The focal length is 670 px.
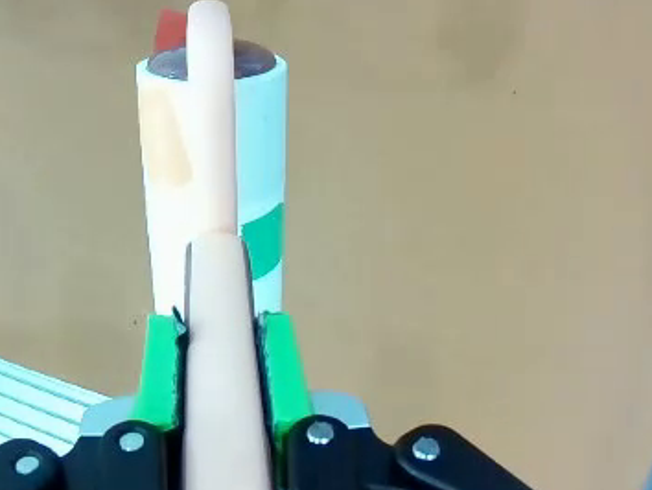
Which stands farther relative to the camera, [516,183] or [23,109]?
[23,109]

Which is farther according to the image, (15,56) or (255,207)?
(15,56)

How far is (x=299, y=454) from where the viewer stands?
0.10 metres

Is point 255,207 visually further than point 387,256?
No

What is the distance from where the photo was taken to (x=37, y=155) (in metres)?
0.53

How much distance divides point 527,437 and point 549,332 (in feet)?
0.29

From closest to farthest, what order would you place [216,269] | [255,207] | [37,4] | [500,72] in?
1. [216,269]
2. [255,207]
3. [500,72]
4. [37,4]

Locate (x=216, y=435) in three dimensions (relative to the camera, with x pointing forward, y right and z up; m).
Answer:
(0.113, -0.019, -0.034)

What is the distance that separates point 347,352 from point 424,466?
1.364ft

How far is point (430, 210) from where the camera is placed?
18.79 inches

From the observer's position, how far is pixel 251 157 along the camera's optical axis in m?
0.18

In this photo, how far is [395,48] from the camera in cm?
45.5

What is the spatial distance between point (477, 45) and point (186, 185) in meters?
0.33

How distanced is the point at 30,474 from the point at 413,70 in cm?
41.0

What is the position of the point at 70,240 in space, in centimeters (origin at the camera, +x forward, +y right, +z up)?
(54.4, -21.9, 0.3)

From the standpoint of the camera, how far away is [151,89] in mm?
169

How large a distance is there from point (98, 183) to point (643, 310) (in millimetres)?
444

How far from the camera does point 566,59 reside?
1.419ft

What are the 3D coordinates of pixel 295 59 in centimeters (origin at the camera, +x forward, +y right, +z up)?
(47.0, -2.0, 13.4)

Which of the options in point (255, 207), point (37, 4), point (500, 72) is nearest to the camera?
point (255, 207)

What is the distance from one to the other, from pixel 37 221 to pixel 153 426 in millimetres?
497

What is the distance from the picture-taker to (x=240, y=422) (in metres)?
0.12

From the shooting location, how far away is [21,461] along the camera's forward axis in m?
0.10
